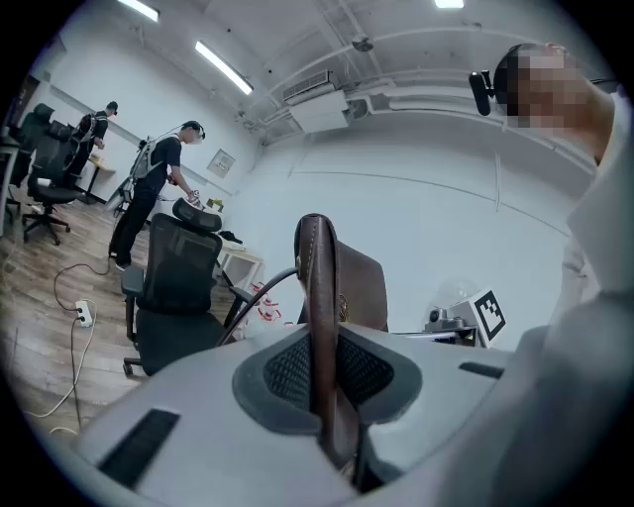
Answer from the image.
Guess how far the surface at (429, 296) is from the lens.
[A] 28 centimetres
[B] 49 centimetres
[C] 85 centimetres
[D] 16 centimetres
C
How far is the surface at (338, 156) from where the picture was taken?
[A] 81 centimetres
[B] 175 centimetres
B
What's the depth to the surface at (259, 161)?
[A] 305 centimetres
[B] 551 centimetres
A
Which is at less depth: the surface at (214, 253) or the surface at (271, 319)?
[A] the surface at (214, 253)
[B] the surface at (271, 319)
A
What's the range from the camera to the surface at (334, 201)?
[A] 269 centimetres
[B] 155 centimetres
B
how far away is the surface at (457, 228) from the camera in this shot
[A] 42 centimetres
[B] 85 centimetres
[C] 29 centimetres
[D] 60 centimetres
B
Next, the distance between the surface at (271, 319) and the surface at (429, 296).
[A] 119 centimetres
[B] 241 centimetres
A
